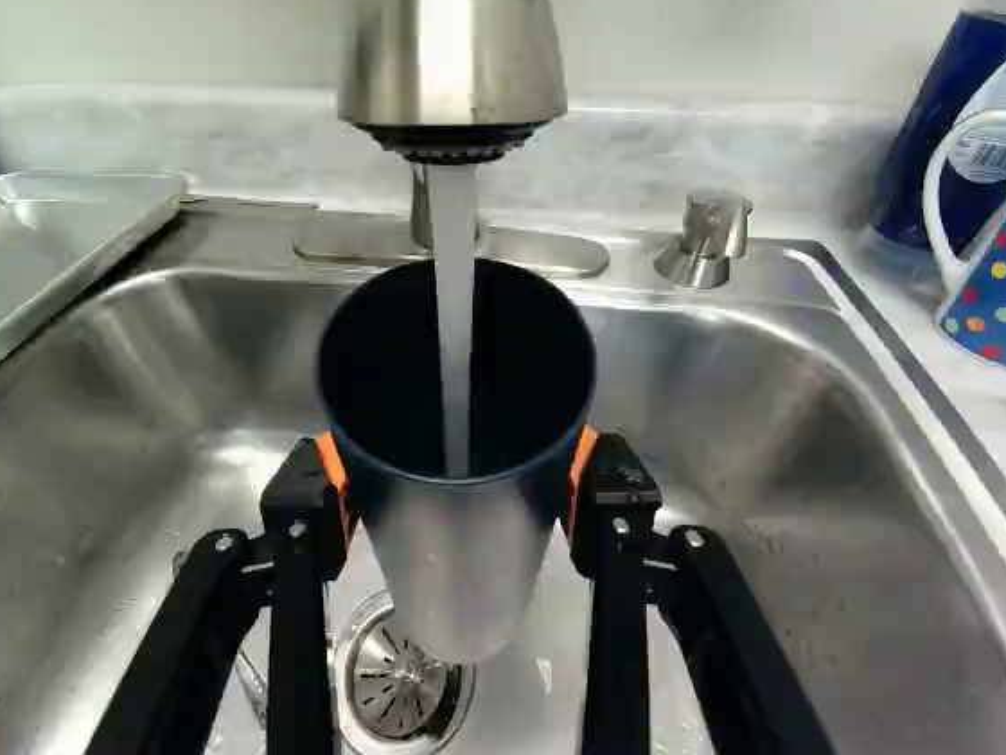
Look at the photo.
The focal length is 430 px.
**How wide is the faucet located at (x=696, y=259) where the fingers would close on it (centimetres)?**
About 4.5 centimetres

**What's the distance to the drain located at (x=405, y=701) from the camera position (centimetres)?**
About 32.1 centimetres

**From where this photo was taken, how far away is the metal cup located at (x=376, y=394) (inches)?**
About 5.7 inches

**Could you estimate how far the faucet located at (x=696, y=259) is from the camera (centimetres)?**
About 31.9 centimetres

